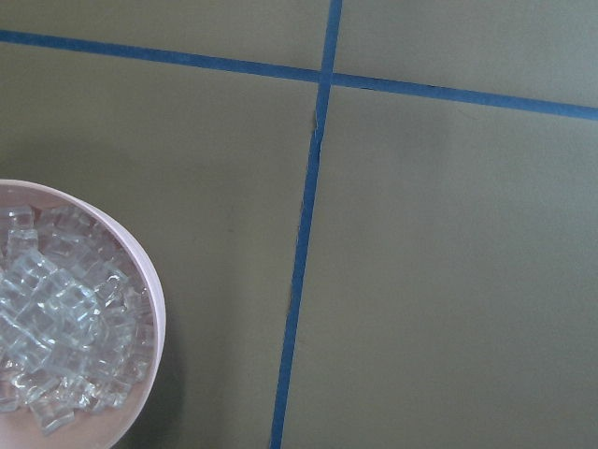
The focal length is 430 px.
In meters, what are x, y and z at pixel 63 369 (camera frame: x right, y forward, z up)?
(-0.174, 0.316, -0.108)

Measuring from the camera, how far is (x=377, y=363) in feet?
1.235

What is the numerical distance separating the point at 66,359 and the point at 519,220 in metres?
0.377

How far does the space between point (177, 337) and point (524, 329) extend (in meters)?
0.301

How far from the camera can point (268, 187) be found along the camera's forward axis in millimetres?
370

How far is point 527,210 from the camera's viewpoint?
36.9 centimetres

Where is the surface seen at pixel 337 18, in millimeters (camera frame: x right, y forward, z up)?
(32, 363, 172)

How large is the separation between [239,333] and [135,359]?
8.9 centimetres

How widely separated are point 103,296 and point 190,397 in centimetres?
12.5

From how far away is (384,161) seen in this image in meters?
0.368

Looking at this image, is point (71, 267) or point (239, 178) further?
point (239, 178)

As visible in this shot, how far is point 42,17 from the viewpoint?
0.366 meters

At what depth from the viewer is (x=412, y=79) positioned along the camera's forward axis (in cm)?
36.5

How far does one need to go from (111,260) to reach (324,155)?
18.8 cm

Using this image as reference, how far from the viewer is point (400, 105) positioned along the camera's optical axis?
0.366 m

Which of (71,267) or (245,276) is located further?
(245,276)

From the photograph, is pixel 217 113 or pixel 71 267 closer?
pixel 71 267

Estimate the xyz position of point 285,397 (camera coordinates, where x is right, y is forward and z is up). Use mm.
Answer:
(-13, 378, -152)

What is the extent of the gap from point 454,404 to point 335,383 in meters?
0.106

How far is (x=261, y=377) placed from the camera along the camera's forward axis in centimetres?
37.8

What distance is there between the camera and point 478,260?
37.2 centimetres
